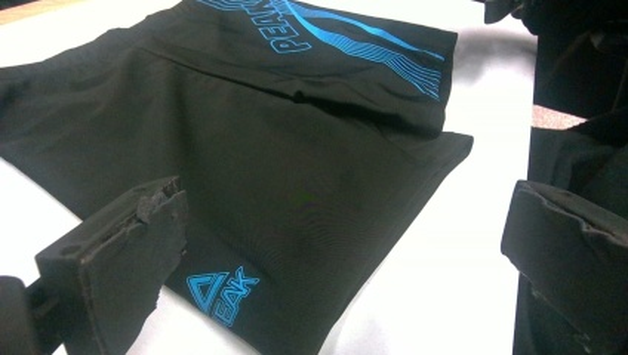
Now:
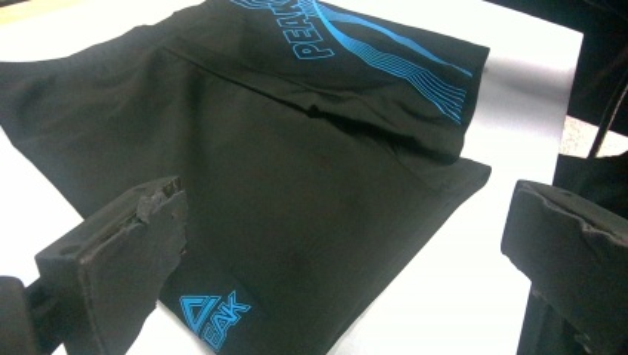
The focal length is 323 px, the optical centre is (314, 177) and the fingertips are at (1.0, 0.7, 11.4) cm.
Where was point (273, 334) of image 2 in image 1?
[284, 303]
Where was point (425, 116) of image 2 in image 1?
[406, 95]
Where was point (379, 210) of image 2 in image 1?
[373, 184]
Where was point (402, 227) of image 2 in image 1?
[396, 197]
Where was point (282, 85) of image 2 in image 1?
[264, 76]
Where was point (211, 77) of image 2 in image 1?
[193, 73]
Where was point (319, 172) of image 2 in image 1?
[310, 153]
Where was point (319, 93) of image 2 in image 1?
[302, 81]
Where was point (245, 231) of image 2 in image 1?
[244, 211]
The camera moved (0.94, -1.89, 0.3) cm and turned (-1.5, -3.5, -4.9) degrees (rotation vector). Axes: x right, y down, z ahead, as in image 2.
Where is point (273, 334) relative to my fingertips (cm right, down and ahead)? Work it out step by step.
In image 1: (284, 303)
Lens distortion: small
With the camera's turn undone = (284, 303) rotated by (1.5, 3.5, 4.9) degrees = (294, 291)
Shift in y = 291 − 334 = -43 px
Pixels from centre = 291 − 177 = 114 px
Depth = (focal length × move down − pixels from centre × move ahead) / shift = (323 × (-1.89) − 114 × 0.3) / (-43) = (-610.47 − 34.2) / (-43) = -644.67 / (-43) = 15.0 cm
Right of the camera = (x − centre x) × depth / focal length = (273 − 314) × 15.0 / 323 = -1.9 cm
Down from the camera = (y − centre y) × depth / focal length = (334 − 177) × 15.0 / 323 = 7.3 cm
From the fingertips = (right, down, depth) − fingertips = (-1.9, 7.3, 15.0) − (1.0, 0.7, 11.4) = (-2.9, 6.6, 3.6) cm
Between the fingers? no
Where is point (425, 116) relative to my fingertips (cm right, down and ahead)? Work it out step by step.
In image 1: (406, 95)
Lens distortion: small
With the camera's turn undone = (406, 95) rotated by (1.5, 3.5, 4.9) degrees = (436, 93)
Shift in y = 93 − 116 = -23 px
Pixels from centre = 93 − 177 = -84 px
Depth = (focal length × move down − pixels from centre × move ahead) / shift = (323 × (-1.89) − (-84) × 0.3) / (-23) = (-610.47 − (-25.2)) / (-23) = -585.27 / (-23) = 25.4 cm
Right of the camera = (x − centre x) × depth / focal length = (425 − 314) × 25.4 / 323 = 8.7 cm
Down from the camera = (y − centre y) × depth / focal length = (116 − 177) × 25.4 / 323 = -4.8 cm
From the fingertips = (right, down, depth) − fingertips = (8.7, -4.8, 25.4) − (1.0, 0.7, 11.4) = (7.7, -5.5, 14.0) cm
Between the fingers? no
